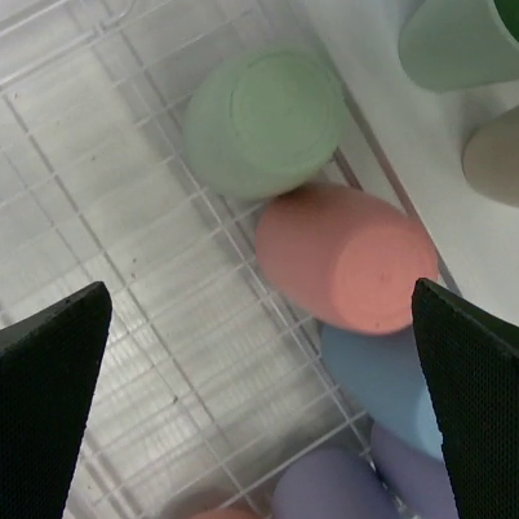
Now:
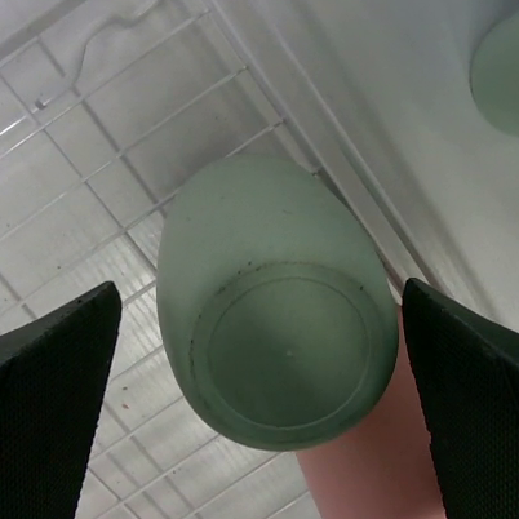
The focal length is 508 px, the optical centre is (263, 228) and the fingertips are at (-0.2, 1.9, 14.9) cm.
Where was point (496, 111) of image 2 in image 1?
[417, 71]
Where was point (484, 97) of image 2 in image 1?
[409, 63]
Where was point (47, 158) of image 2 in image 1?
[90, 68]
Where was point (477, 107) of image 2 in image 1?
[404, 72]
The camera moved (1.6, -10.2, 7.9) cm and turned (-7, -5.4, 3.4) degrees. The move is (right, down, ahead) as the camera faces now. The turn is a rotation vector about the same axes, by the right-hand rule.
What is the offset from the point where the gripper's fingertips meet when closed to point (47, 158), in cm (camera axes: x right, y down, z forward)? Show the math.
Match in image 1: (90, 68)
Lens distortion: small
With the camera's turn undone = (90, 68) rotated by (7, 5.4, -3.4) degrees = (124, 12)
Parallax in y = 12 - 158 = -146 px
Pixels from centre = 12 - 228 = -216 px
Depth = (focal length × move down - pixels from centre × move ahead) / parallax = (508 × (-10.2) - (-216) × 7.9) / (-146) = (-5181.6 - (-1706.4)) / (-146) = -3475.2 / (-146) = 23.8 cm
Right of the camera = (x - centre x) × depth / focal length = (47 - 263) × 23.8 / 508 = -10.1 cm
Down from the camera = (y - centre y) × depth / focal length = (158 - 228) × 23.8 / 508 = -3.3 cm
From the fingertips = (right, down, depth) - fingertips = (-10.1, -3.3, 23.8) - (-0.2, 1.9, 14.9) = (-9.9, -5.2, 8.9) cm
Between the fingers? no
